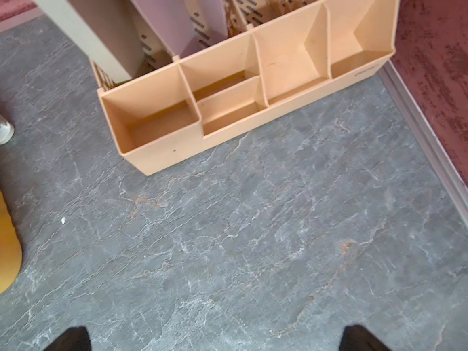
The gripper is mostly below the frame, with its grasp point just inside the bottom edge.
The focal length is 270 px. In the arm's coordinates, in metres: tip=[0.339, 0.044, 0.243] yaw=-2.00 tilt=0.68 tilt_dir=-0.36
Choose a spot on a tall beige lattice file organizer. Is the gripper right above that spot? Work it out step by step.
Tall beige lattice file organizer: at (310, 5)
Going straight down, the gripper lands at: (222, 282)
Error right in the picture ~ 0.089 m
Error up in the picture ~ 0.258 m
Picture right, in the arm's axes = (cos(yaw), sin(yaw)) = (cos(-2.00), sin(-2.00)) = (-0.416, -0.909)
Picture up, in the arm's axes = (-sin(yaw), cos(yaw)) = (0.909, -0.416)
Move = error right * picture right + error up * picture up = 0.089 * (-0.416, -0.909) + 0.258 * (0.909, -0.416) = (0.197, -0.188) m
Target = tip + move = (0.339, 0.044) + (0.197, -0.188) = (0.536, -0.144) m
Distance to move = sqrt(0.197**2 + (-0.188)**2) = 0.272 m
Lined up (within 0.02 m)? 0.272 >= 0.02, so no
